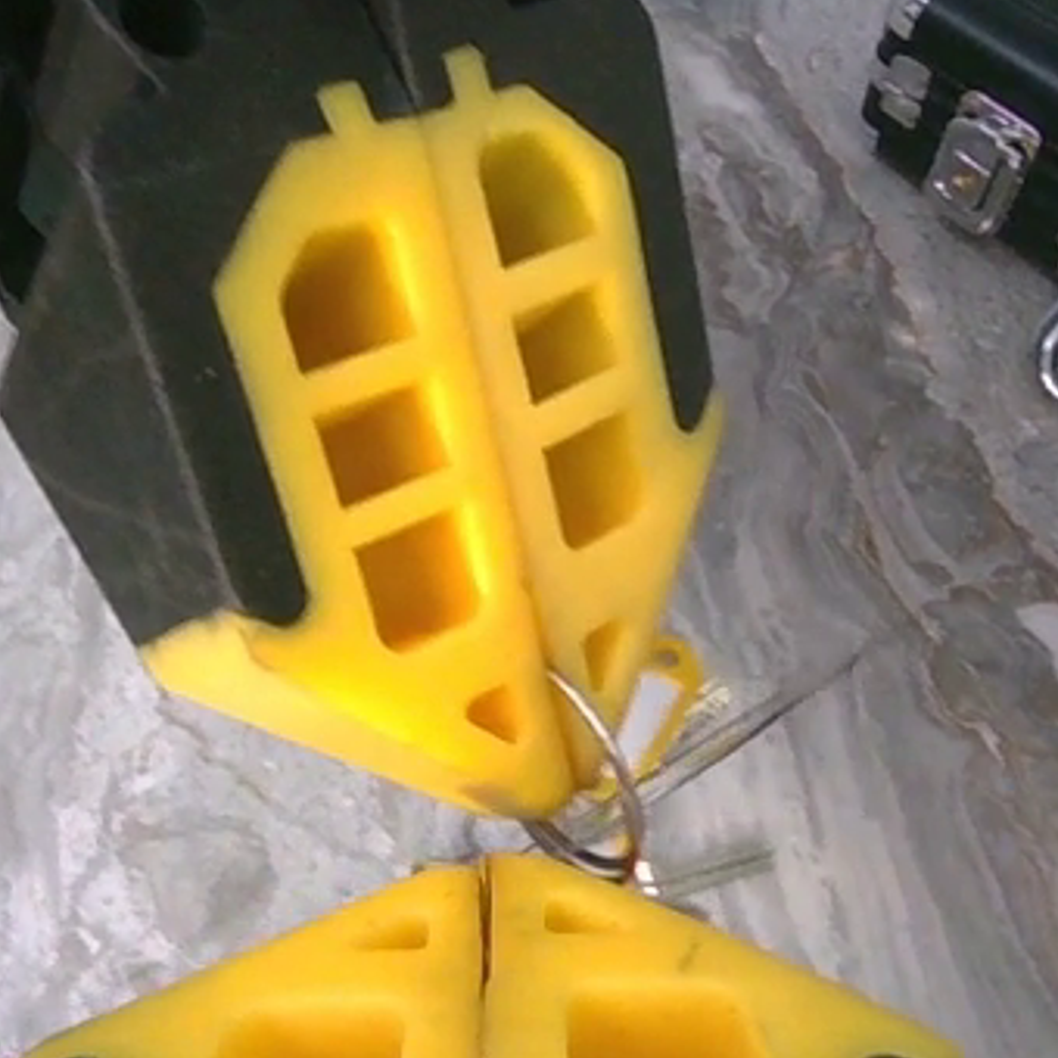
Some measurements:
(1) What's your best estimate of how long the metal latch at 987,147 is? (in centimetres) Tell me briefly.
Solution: It's about 3.7 centimeters long.
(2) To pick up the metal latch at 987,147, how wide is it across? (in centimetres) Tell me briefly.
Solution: Looks like 2.6 centimeters.
